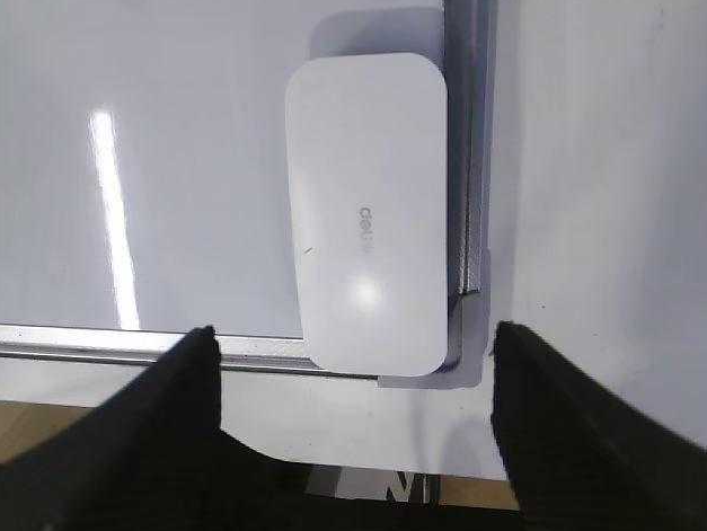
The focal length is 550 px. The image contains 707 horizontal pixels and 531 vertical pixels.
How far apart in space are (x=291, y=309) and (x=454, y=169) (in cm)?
10.3

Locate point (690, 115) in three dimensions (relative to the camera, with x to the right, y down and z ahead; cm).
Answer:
(13.7, -6.1, 22.3)

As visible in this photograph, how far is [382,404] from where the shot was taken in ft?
0.942

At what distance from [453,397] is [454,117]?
13.7 cm

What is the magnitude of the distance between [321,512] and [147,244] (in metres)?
0.174

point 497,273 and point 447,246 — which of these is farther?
point 497,273

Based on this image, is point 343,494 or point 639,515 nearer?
point 639,515

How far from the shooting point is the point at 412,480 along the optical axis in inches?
11.94

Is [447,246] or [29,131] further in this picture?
[29,131]

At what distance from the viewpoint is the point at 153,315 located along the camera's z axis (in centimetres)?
28.5

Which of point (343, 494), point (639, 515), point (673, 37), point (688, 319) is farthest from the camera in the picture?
point (343, 494)

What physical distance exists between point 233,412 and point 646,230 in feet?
0.729

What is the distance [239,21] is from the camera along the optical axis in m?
0.237

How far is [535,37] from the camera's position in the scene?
223 mm

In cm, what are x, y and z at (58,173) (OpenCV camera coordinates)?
(-14.4, -4.5, 27.1)

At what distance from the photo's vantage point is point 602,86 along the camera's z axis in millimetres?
225

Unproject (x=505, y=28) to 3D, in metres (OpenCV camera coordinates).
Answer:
(0.062, -0.097, 0.223)

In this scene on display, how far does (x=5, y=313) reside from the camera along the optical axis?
0.979 feet

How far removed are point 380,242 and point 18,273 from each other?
7.78 inches

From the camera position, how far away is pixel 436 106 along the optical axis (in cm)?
20.5

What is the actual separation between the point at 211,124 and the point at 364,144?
82 millimetres

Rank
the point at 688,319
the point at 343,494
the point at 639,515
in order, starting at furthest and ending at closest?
1. the point at 343,494
2. the point at 688,319
3. the point at 639,515

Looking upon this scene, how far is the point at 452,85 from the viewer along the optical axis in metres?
0.226
